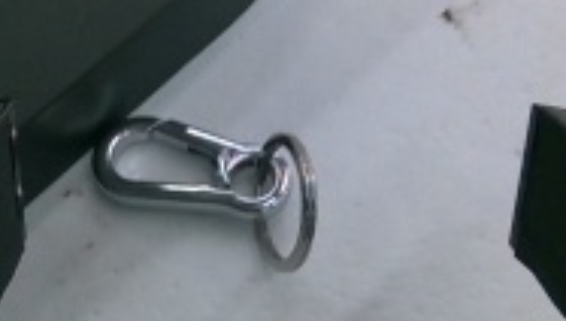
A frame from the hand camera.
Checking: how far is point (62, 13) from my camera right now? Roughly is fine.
18cm
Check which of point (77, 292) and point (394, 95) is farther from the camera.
point (394, 95)
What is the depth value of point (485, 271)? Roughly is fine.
16cm
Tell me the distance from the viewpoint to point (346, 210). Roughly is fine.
16cm
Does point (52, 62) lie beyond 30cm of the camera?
nope
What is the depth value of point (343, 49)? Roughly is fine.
18cm
